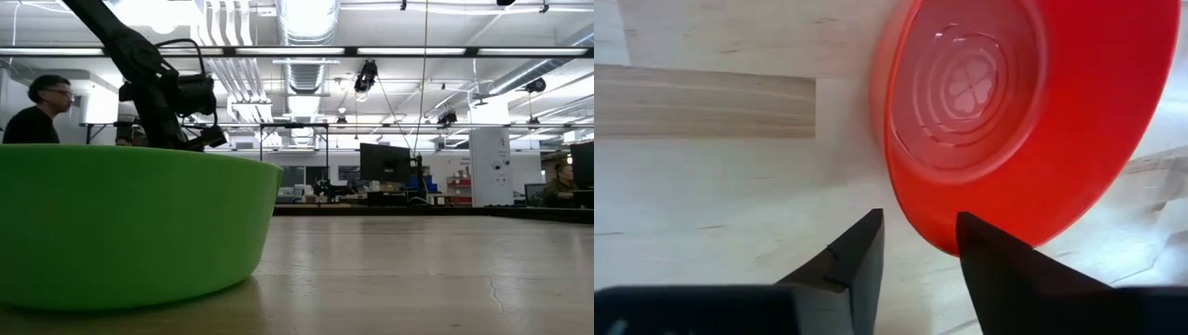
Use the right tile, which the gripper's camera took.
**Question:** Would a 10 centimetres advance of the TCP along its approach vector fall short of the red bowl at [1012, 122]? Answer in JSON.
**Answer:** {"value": false}

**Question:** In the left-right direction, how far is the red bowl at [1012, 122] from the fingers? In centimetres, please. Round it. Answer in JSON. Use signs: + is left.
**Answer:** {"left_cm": -5}

